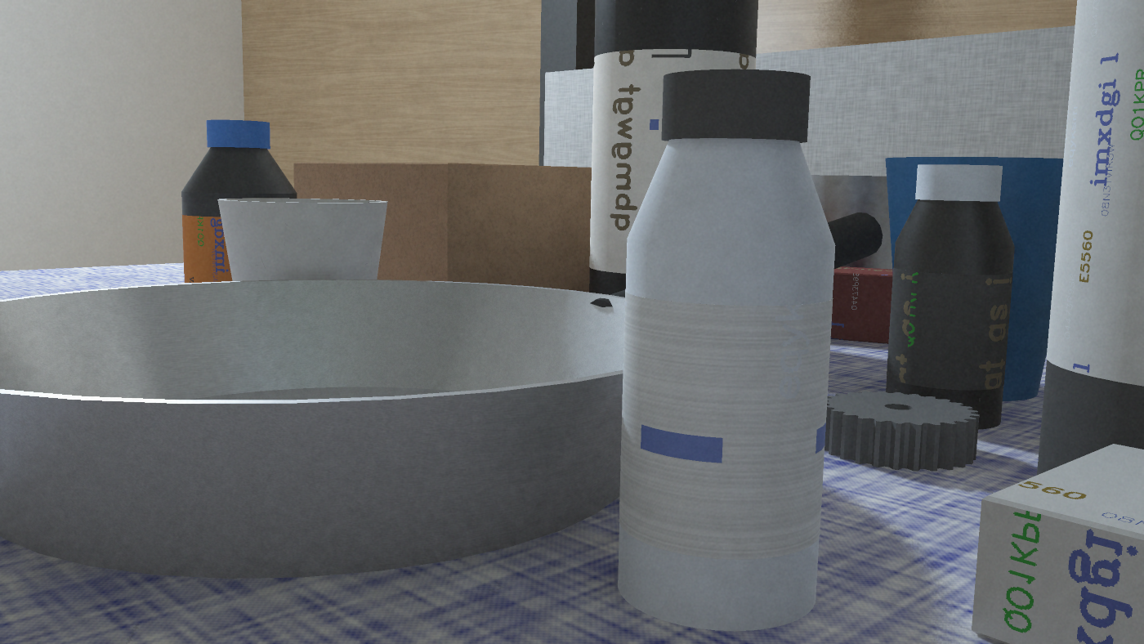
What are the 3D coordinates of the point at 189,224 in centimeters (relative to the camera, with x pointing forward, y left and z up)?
(49.1, 18.5, 4.7)

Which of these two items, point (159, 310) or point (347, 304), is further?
point (347, 304)

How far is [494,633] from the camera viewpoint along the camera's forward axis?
200 mm

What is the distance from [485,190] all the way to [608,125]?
97 mm

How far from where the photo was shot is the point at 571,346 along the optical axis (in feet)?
1.272

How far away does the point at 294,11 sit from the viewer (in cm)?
376.0

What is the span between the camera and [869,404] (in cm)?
34.4

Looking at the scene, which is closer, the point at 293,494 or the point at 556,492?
the point at 293,494

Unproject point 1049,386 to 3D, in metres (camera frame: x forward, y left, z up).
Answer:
(0.288, -0.136, -0.018)

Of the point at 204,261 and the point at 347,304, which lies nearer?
the point at 347,304

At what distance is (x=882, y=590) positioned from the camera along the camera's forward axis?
22.5cm

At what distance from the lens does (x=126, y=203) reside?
11.159ft

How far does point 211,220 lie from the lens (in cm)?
48.4

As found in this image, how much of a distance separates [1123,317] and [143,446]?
23.5 cm

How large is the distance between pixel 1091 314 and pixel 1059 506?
9.4 cm

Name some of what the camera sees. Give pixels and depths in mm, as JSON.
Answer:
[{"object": "gear", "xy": [900, 431], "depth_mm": 318}]

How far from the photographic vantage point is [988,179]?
0.369 metres

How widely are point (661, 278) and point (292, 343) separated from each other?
25.0cm
